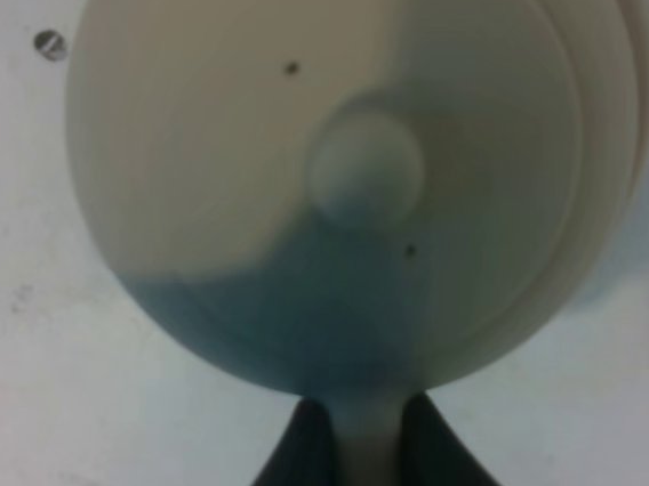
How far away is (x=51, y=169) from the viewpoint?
0.150 meters

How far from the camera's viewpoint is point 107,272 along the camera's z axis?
156 millimetres

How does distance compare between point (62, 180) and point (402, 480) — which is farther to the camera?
point (62, 180)

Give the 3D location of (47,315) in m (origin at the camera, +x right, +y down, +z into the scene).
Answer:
(-0.062, 0.016, 0.158)

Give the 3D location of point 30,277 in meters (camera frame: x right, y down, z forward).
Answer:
(-0.065, 0.008, 0.156)

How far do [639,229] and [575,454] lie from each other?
5.9cm

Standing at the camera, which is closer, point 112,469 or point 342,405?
point 342,405

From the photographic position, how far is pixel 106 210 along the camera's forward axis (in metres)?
0.148

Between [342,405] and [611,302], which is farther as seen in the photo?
[611,302]

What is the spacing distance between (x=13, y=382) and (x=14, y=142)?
0.056 meters

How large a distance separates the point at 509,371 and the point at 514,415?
12 millimetres

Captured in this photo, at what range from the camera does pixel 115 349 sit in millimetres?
162

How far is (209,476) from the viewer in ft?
0.564

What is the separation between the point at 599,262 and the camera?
0.526 feet

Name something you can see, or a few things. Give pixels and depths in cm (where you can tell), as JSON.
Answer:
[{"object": "saucer", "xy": [638, 127], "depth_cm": 15.1}, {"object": "teapot", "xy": [341, 183]}]

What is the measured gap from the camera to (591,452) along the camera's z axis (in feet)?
0.580

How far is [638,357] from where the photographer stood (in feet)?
0.558

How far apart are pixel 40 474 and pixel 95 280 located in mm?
52
